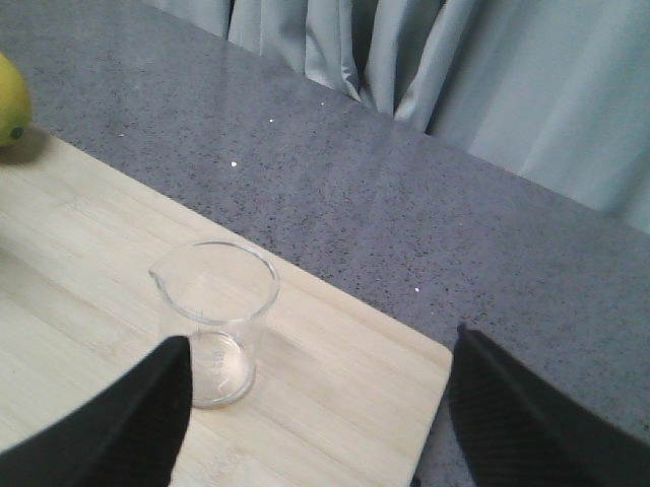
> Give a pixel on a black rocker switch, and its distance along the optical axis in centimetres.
I can't find the black rocker switch in this picture.
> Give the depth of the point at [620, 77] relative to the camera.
Its depth is about 46.8 cm.
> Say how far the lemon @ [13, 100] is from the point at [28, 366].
That's roughly 17.8 cm.
